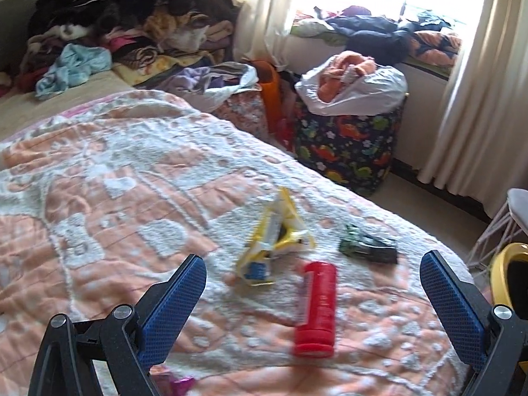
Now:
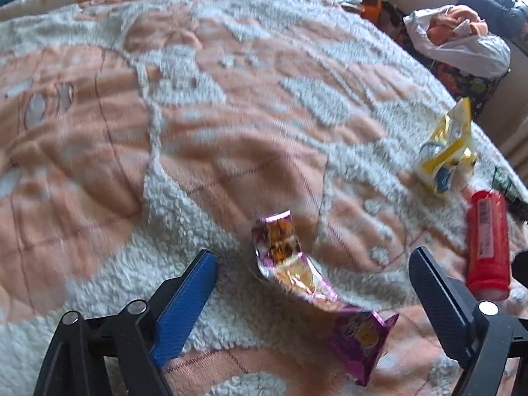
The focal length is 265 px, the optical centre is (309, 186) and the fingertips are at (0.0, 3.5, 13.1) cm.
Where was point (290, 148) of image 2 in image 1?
[135, 285]
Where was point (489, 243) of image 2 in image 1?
[305, 312]
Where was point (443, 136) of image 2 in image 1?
[262, 232]
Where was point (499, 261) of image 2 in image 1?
[315, 326]
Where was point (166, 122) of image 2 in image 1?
[73, 280]
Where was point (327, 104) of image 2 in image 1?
[167, 239]
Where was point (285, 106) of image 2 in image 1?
[138, 251]
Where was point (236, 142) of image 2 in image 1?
[108, 286]
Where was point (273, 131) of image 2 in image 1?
[128, 274]
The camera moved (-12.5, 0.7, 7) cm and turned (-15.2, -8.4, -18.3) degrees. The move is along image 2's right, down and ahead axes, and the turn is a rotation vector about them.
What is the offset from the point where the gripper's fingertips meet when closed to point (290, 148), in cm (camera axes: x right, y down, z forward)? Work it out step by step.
Match in image 1: (135, 285)
Lens distortion: too large to triangulate
Depth by eye ≈ 14.7 cm
Right of the camera = (x - centre x) · depth / focal length = (290 - 309) · 14.7 / 265 = -1.1 cm
Down from the camera = (y - centre y) · depth / focal length = (148 - 186) · 14.7 / 265 = -2.1 cm
Offset = (right, down, depth) - fingertips = (-1.1, -2.1, 14.7) - (0.0, 3.5, 13.1) = (-1.1, -5.6, 1.6) cm
If I closed now, would that point be between the fingertips? no
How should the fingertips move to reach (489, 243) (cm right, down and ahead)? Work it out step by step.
Match in image 1: (305, 312)
Lens distortion: too large to triangulate
Depth by eye ≈ 15.4 cm
Right of the camera ≈ 12.9 cm
Down from the camera ≈ 4.1 cm
Offset = (right, down, depth) - fingertips = (12.9, 4.1, 15.4) - (0.0, 3.5, 13.1) = (12.9, 0.6, 2.3) cm
If I closed now, would that point be between the fingertips? no
